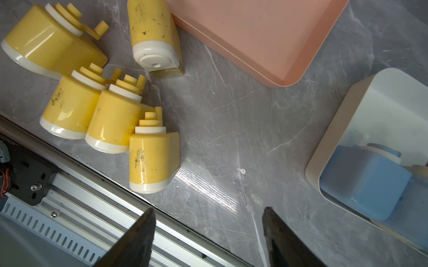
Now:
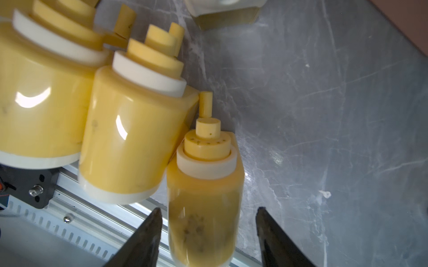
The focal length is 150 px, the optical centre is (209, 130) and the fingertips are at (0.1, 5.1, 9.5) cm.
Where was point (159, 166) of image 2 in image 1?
[127, 135]
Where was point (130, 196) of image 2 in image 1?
[110, 145]
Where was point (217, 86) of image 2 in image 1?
[167, 106]
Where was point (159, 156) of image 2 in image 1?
[127, 130]
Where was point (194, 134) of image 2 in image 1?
[144, 118]
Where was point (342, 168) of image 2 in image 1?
[246, 151]
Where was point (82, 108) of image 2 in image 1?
[92, 108]
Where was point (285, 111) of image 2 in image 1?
[207, 117]
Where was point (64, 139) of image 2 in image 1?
[81, 122]
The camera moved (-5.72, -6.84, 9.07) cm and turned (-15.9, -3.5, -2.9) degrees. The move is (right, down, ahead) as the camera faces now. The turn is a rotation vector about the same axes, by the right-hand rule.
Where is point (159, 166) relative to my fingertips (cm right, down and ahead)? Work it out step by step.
Match in image 1: (127, 135)
Lens distortion: small
Without the rotation = (127, 135) rotated by (15.9, 3.5, 2.9) degrees = (137, 89)
Parallax in y = 89 - 166 = -77 px
Pixels from centre = 89 - 130 = -41 px
Depth = (focal length * move down - pixels from centre * move ahead) / parallax = (150 * (-6.84) - (-41) * 9.07) / (-77) = (-1026 - (-371.87)) / (-77) = -654.13 / (-77) = 8.5 cm
Right of the camera: about -2.8 cm
Down from the camera: about 1.9 cm
From the fingertips = (right, down, depth) - fingertips = (-2.8, 1.9, 8.5) - (0.1, 5.1, 9.5) = (-2.9, -3.2, -1.0) cm
Between the fingers? no
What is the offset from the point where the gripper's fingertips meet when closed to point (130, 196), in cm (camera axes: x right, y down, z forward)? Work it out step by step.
Match in image 1: (110, 145)
Lens distortion: small
Without the rotation = (110, 145) rotated by (15.9, 3.5, 2.9) degrees = (122, 99)
Parallax in y = 99 - 196 = -97 px
Pixels from centre = 99 - 130 = -31 px
Depth = (focal length * move down - pixels from centre * move ahead) / parallax = (150 * (-6.84) - (-31) * 9.07) / (-97) = (-1026 - (-281.17)) / (-97) = -744.83 / (-97) = 7.7 cm
Right of the camera: about -4.1 cm
Down from the camera: about 3.2 cm
From the fingertips = (right, down, depth) - fingertips = (-4.1, 3.2, 7.7) - (0.1, 5.1, 9.5) = (-4.2, -1.9, -1.8) cm
Between the fingers? no
